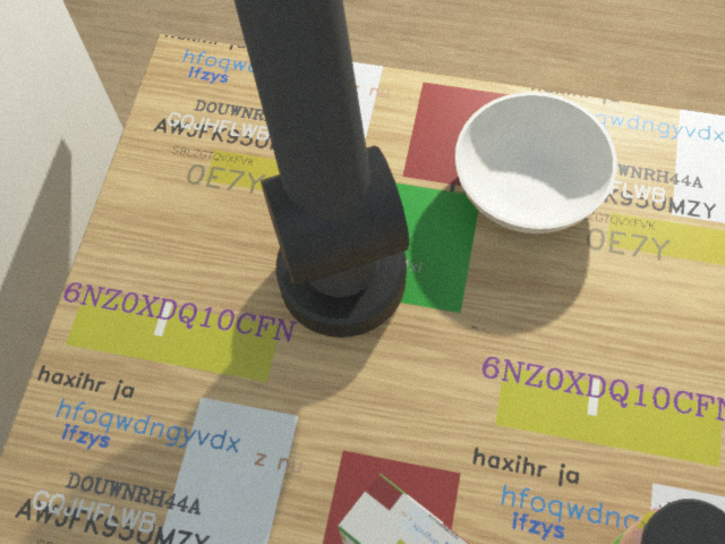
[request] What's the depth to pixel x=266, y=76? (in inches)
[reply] About 22.0 inches.
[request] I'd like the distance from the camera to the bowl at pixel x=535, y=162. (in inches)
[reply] About 32.4 inches.
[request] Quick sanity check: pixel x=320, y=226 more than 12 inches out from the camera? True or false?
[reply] True.
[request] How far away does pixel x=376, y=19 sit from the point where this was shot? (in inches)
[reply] About 68.6 inches.
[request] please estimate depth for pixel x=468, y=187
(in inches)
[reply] About 31.1 inches.
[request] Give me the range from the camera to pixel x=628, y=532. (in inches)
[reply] About 24.6 inches.
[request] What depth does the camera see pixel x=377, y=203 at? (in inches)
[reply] About 25.5 inches.
